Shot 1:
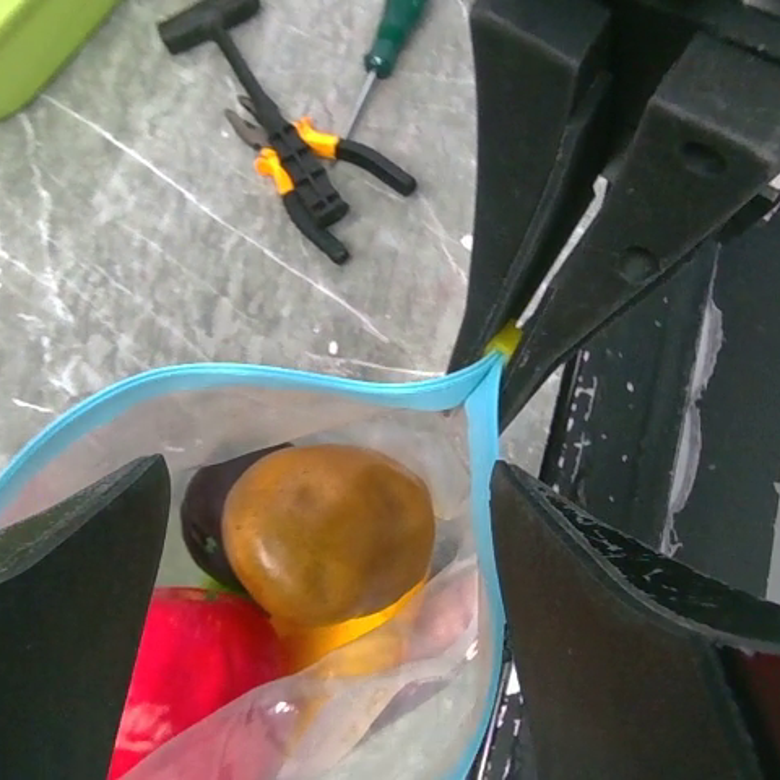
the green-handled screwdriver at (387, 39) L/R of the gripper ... Right
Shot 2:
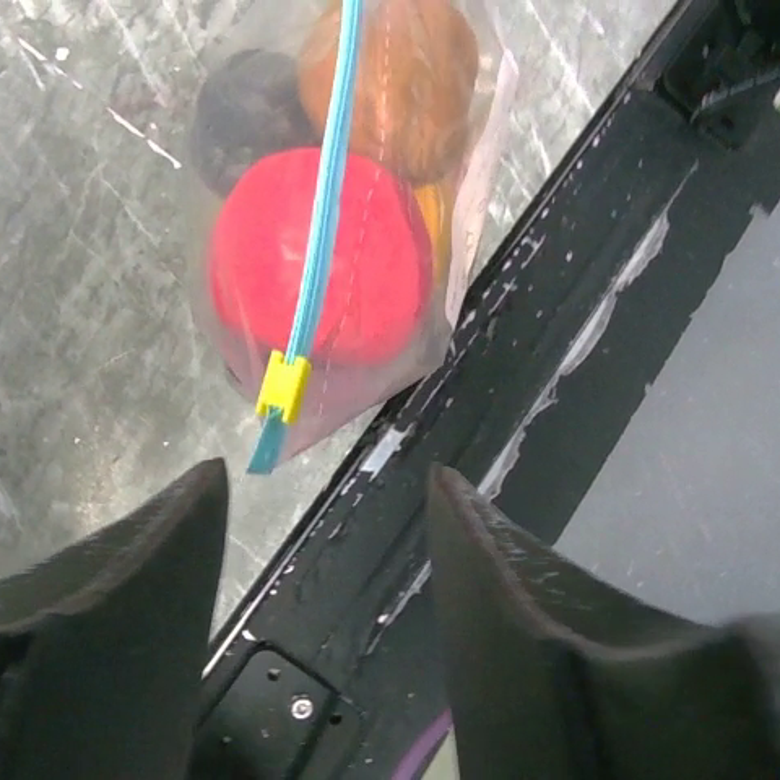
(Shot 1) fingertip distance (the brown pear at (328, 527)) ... 7 centimetres
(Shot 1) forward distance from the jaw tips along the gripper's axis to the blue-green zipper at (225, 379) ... 4 centimetres
